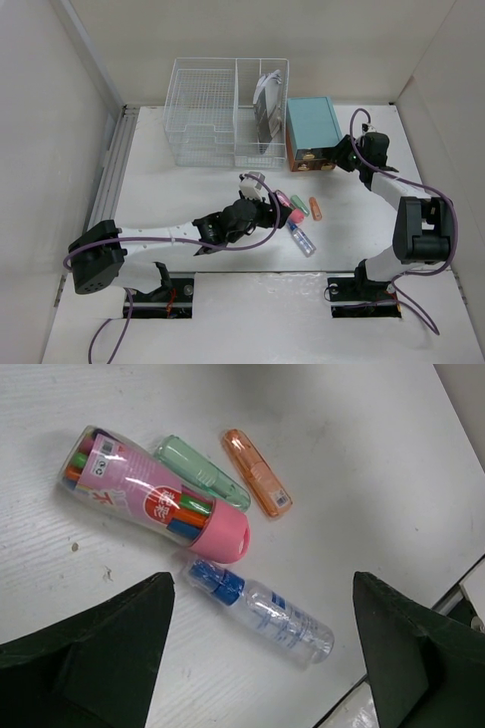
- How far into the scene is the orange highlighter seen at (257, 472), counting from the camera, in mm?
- 335 millimeters.
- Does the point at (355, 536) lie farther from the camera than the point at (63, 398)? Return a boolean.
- True
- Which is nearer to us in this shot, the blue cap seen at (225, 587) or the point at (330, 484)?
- The blue cap seen at (225, 587).
